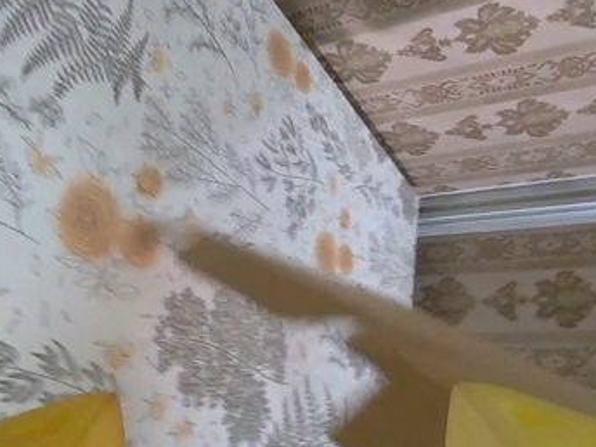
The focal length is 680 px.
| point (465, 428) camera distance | 8.9 centimetres |
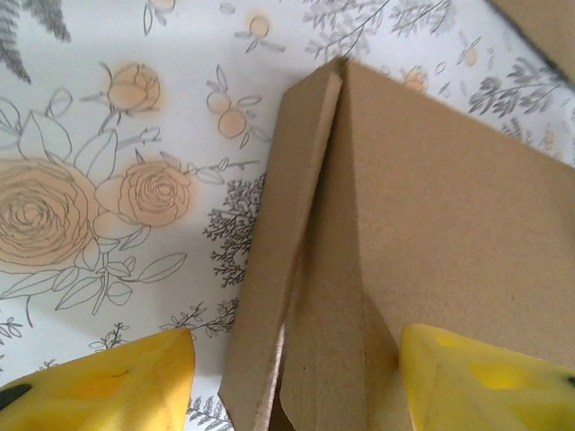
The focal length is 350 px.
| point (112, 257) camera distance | 13.5 centimetres |
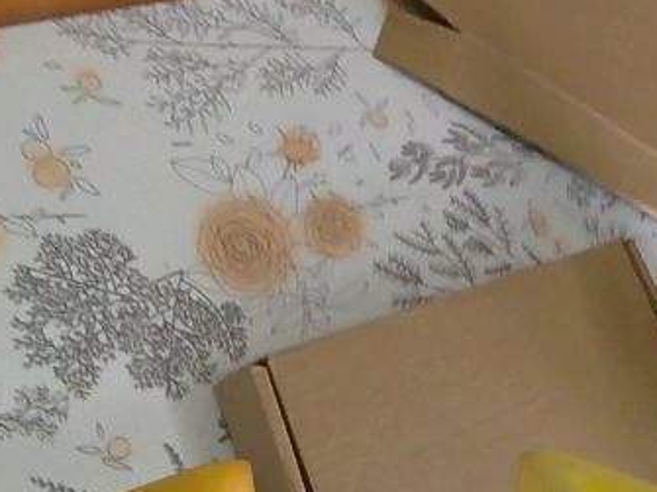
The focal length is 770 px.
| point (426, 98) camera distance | 38.4 centimetres |
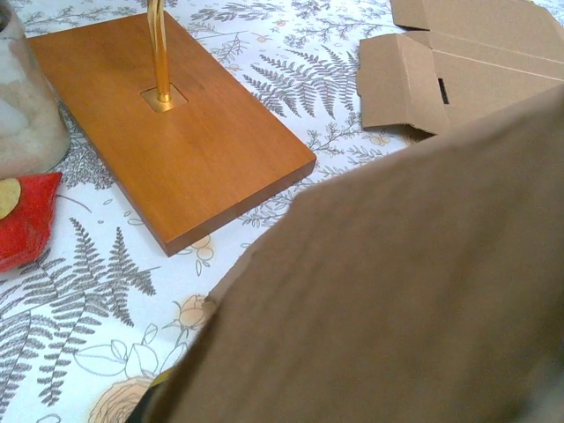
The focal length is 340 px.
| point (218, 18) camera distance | 35.3 centimetres |
